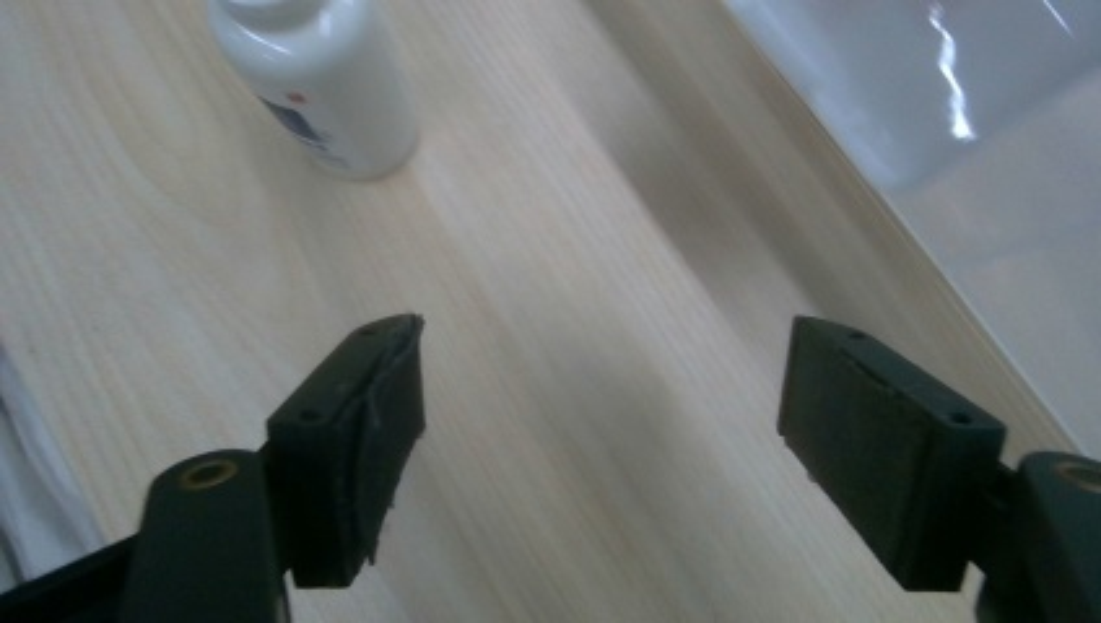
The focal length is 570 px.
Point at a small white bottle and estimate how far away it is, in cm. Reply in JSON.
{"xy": [307, 48], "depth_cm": 10.2}
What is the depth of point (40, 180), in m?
0.147
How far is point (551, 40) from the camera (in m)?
0.158
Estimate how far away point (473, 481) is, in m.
0.139
